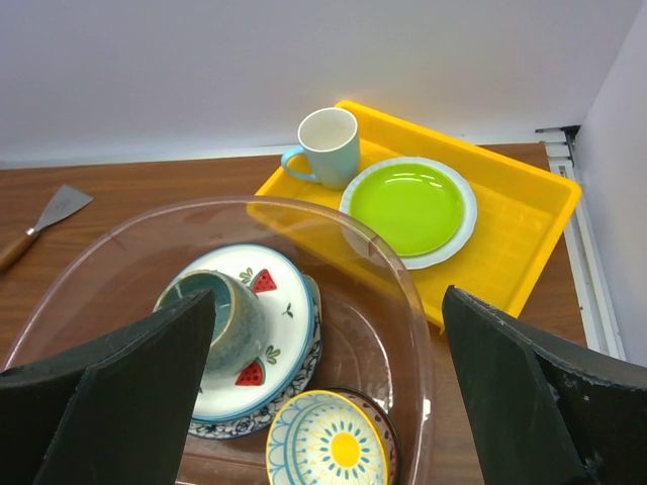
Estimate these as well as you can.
Does the point at (x=538, y=318) lie farther from the camera than the point at (x=377, y=136)? No
Could you estimate how far the point at (x=480, y=280) is from the camera? ~51 cm
How far away does the point at (x=433, y=301) sit from the point where this was shot? ~50 cm
Which is the more distant of the point at (x=124, y=124) and the point at (x=220, y=352)? The point at (x=124, y=124)
Guess how far the point at (x=215, y=75) is from the lens. ~59 cm
